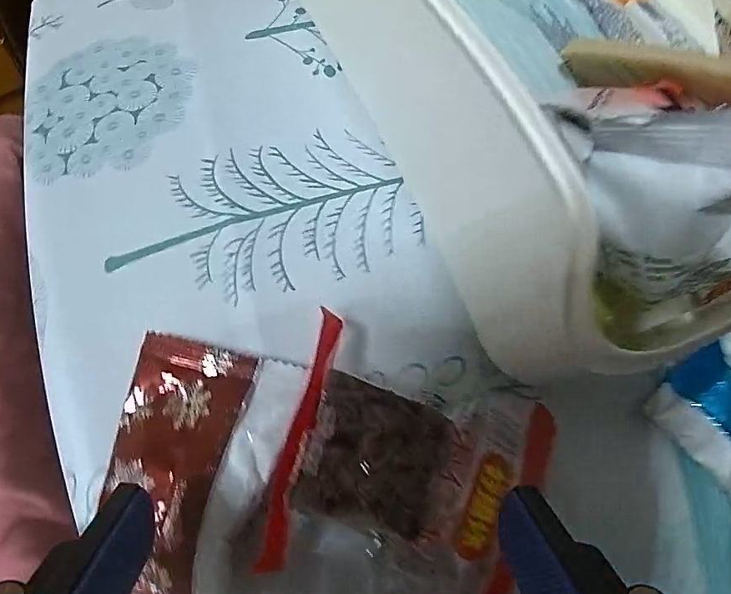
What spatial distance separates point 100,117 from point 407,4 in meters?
0.138

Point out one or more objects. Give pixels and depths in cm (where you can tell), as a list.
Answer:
- clear red-trimmed brownie packet [391,476]
- white bin [458,126]: 12.9 cm
- dark red foil packet [177,451]: 13.4 cm

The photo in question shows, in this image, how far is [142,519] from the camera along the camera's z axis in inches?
3.74

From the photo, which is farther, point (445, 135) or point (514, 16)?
point (514, 16)

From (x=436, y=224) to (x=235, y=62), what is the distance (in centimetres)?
12.0

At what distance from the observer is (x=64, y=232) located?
16.7 centimetres

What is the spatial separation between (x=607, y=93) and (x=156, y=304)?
0.500ft

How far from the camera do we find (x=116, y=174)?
0.179 meters

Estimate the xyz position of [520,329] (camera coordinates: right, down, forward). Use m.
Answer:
(0.043, 0.008, 0.137)

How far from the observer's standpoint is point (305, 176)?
0.187 metres

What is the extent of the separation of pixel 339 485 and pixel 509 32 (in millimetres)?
192

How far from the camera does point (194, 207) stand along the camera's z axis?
0.581 ft

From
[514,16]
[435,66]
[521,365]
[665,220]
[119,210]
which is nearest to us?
[665,220]

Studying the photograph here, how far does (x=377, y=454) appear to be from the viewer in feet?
0.440

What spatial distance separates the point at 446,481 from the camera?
0.138m

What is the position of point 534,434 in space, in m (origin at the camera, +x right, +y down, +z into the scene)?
(0.057, 0.044, 0.161)

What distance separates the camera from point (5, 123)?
36.9 cm

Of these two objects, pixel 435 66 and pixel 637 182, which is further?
pixel 435 66
